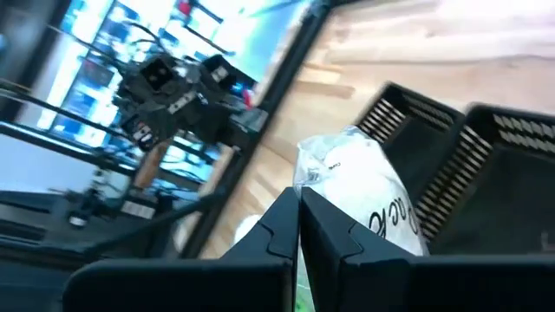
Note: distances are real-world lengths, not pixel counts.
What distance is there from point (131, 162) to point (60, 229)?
518mm

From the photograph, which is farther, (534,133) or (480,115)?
(480,115)

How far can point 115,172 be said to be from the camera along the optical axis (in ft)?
5.460

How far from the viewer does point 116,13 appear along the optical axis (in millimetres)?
3731

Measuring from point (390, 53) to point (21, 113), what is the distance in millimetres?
4505

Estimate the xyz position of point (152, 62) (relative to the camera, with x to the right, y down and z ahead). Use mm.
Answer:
(-185, -137, 418)

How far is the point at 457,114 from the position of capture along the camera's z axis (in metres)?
0.266

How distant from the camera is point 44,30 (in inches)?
137.49

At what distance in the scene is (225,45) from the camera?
432.8cm

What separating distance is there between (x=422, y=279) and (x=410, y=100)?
0.343m

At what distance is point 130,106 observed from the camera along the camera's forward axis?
1.362 ft

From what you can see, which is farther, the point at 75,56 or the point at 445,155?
the point at 75,56

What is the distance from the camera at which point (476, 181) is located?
273 millimetres

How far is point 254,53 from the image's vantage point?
3261mm

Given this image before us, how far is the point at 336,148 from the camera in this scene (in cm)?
13.8

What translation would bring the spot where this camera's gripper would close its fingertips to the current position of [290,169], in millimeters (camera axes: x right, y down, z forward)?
(17, 9, 414)

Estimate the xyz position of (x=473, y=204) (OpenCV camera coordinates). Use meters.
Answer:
(0.190, 0.048, 0.269)

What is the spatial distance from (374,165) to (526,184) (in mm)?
202

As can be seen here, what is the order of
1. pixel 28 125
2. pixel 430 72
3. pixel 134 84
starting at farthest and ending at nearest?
pixel 28 125, pixel 134 84, pixel 430 72

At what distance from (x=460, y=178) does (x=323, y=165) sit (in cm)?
21.3

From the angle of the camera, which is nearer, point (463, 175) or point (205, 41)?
point (463, 175)

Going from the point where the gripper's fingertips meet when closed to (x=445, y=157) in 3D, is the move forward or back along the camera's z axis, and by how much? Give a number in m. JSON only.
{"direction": "forward", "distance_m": 0.152}

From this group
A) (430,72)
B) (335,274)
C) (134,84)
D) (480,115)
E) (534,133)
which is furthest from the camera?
(134,84)

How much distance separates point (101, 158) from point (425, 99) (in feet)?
5.940

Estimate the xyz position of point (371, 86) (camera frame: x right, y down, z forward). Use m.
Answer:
(0.150, -0.108, 0.444)

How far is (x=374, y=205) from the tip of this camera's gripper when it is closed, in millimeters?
38

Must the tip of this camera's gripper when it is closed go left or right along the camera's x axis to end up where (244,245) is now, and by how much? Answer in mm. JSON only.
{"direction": "left", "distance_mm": 18}
